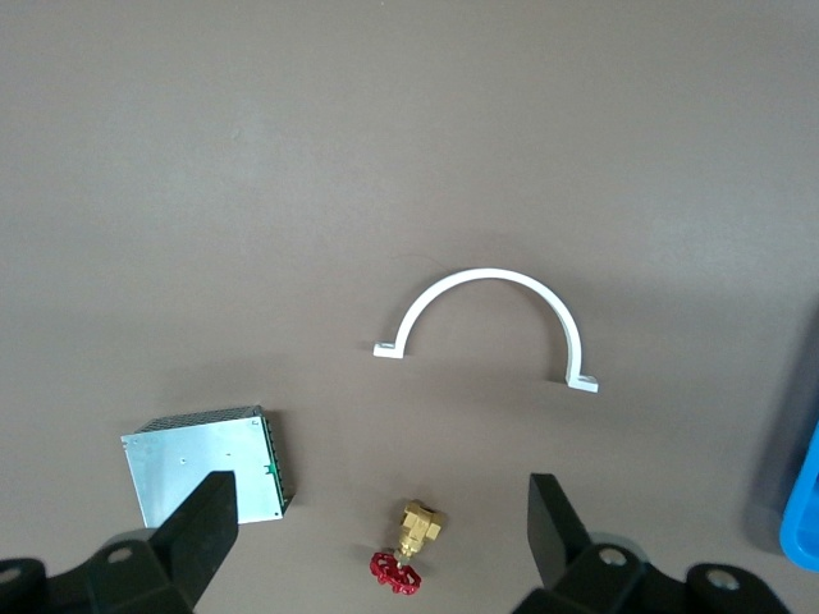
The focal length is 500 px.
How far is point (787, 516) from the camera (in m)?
0.435
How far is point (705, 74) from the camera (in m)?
0.411
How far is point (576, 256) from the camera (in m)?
0.437
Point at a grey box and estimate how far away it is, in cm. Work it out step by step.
Pixel: (174, 450)
Edges: (133, 479), (276, 461)
Apparent size = √((276 − 133)² + (479 − 461)²) = 144 px
Real size ≈ 13.1 cm
Depth = focal length × real size ÷ apparent size = 500 × 13.1 ÷ 144 = 45.5 cm
